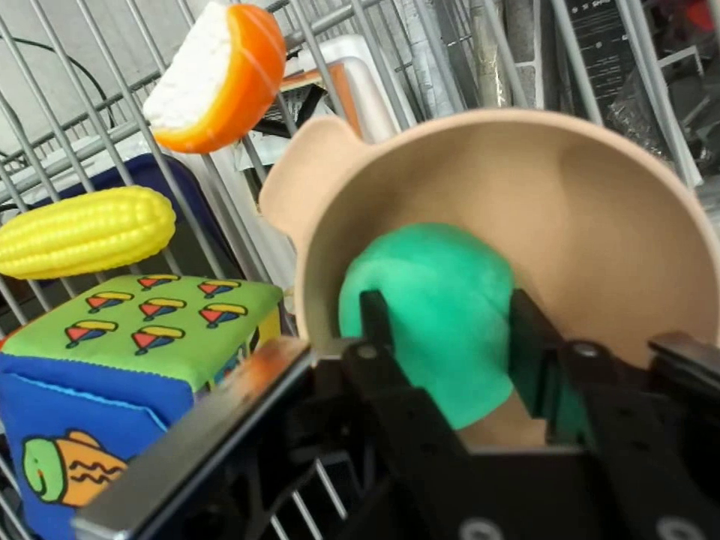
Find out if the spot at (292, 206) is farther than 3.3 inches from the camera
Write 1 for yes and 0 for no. 1
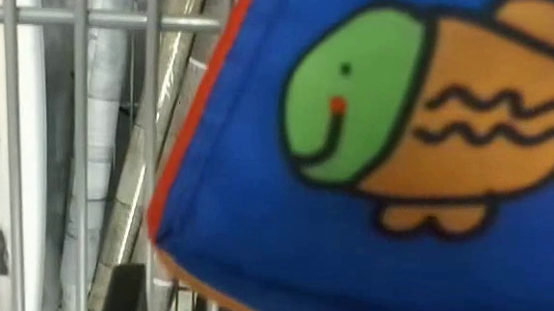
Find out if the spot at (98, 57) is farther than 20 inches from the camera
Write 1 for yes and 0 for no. 1
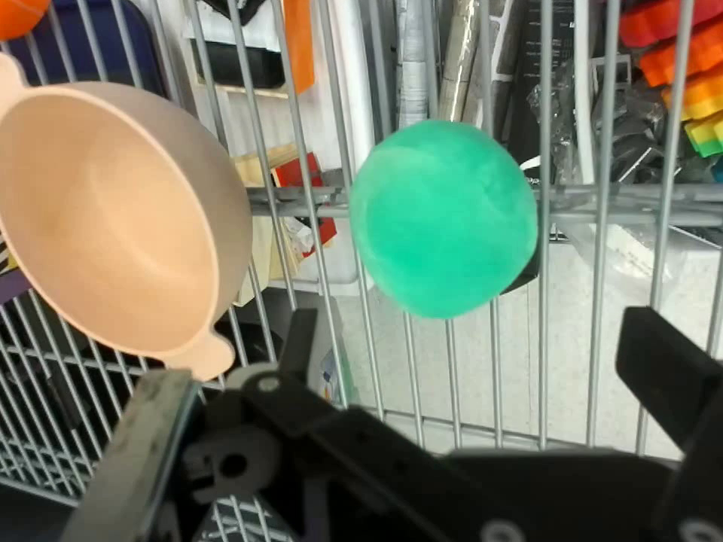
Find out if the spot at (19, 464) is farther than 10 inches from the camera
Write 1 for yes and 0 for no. 1
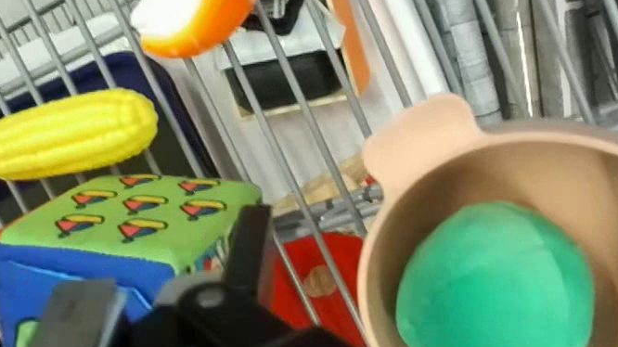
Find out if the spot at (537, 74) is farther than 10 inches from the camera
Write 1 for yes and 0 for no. 1
